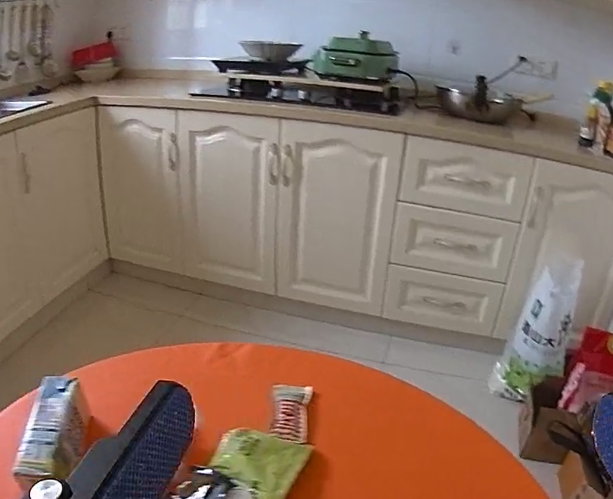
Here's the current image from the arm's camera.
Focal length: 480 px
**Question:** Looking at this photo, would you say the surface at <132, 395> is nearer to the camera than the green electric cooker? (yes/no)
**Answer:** Yes.

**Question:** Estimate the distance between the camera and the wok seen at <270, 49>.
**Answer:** That's 1.81 metres.

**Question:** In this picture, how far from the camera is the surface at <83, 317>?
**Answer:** About 1.82 metres.

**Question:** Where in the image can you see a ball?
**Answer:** I can't answer that: there isn't a ball in the photo.

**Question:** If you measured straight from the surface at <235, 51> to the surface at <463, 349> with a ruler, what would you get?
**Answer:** approx 1.71 metres

